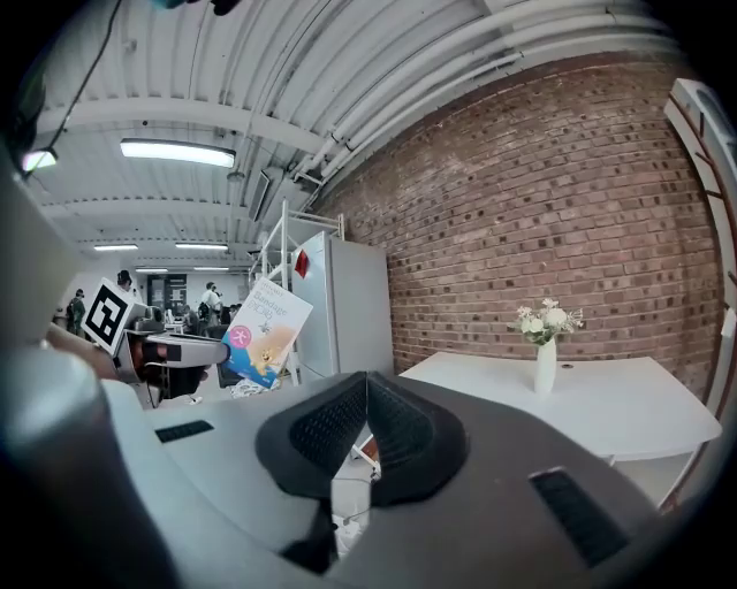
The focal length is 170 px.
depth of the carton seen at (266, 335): 0.21m.
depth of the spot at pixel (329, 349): 0.92m.
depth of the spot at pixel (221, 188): 2.16m.
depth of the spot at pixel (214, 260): 3.65m.
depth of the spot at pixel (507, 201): 0.74m.
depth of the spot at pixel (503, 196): 0.75m.
